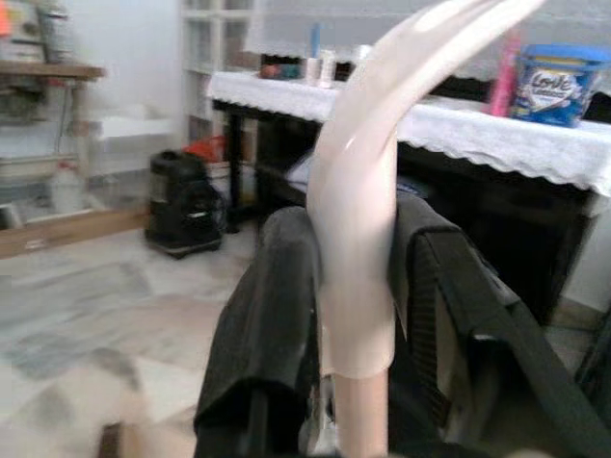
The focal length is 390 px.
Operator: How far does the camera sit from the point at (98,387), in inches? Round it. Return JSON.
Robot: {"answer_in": 40}
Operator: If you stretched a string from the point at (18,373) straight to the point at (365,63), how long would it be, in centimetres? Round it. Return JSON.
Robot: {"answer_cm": 130}
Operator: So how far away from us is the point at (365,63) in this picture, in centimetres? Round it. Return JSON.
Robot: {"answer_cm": 7}
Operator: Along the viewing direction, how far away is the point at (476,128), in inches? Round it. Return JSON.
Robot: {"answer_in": 40}
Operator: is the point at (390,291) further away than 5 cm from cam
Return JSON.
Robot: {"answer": true}
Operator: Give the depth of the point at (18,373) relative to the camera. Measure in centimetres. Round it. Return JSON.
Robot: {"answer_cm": 103}
